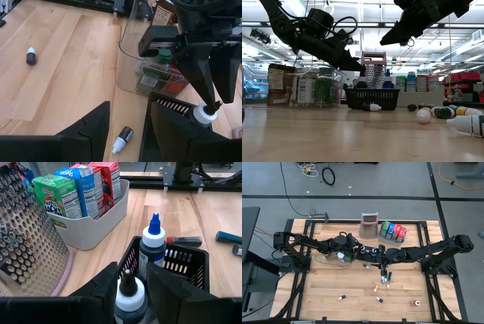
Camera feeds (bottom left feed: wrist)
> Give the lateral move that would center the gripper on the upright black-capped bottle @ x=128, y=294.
Left: 2 millimetres
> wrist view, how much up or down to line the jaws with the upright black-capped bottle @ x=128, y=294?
Down: 26 millimetres
